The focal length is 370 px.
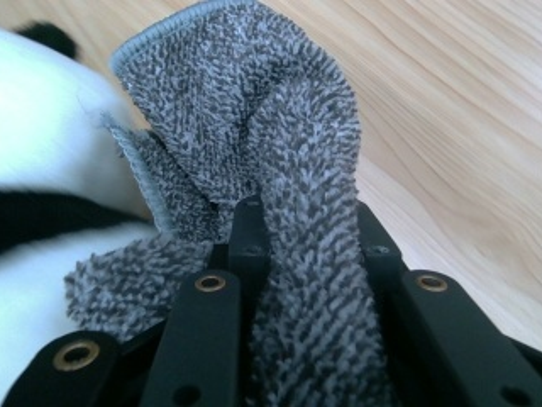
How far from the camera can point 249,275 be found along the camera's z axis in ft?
0.259

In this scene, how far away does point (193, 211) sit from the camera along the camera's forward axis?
0.428ft

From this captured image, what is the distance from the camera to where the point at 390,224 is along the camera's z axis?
0.181 m

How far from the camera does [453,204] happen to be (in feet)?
0.593

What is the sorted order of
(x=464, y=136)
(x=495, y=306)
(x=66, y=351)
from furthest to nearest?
(x=464, y=136), (x=495, y=306), (x=66, y=351)

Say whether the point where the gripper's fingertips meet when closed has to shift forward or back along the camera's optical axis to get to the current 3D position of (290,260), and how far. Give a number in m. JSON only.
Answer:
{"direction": "back", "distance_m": 0.035}

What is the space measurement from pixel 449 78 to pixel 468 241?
8.9 centimetres

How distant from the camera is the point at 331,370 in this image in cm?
6.5

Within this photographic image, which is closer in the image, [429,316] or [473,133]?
[429,316]

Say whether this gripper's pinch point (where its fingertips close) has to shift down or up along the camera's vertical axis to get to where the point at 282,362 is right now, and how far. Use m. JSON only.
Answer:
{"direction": "down", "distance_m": 0.020}

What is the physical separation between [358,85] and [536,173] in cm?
9.9

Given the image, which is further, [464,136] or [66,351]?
[464,136]

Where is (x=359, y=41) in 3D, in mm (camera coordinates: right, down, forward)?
(51, -93, 211)

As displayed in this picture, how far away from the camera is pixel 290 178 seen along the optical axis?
0.282 ft

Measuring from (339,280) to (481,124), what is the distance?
0.162 meters

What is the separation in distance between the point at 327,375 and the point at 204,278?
0.030 metres

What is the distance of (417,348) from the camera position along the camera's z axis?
0.202ft

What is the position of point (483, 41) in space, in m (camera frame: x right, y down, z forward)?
(0.118, -0.090, 0.203)

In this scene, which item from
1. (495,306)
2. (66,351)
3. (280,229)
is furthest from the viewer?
(495,306)

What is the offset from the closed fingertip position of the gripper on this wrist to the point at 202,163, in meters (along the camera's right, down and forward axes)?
(-0.031, -0.022, 0.010)

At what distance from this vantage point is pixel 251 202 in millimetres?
104

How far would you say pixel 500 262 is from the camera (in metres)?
0.172

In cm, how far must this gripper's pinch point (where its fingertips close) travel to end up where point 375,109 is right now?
11.5

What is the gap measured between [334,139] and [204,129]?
4.6cm

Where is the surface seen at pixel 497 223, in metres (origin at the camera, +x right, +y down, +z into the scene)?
(0.108, 0.009, 0.176)

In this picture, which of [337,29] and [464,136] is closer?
[464,136]
